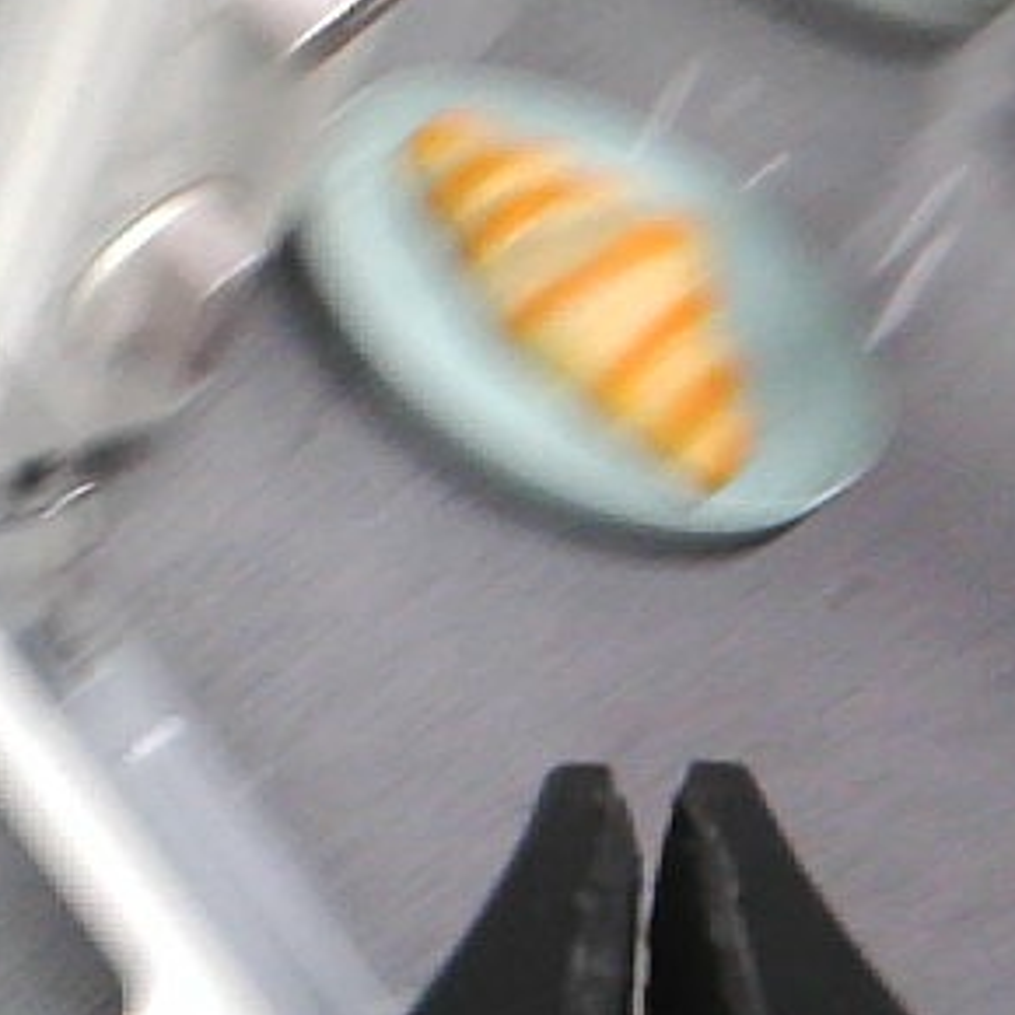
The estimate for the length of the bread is 0.143m.
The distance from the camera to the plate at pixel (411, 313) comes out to 0.514m.
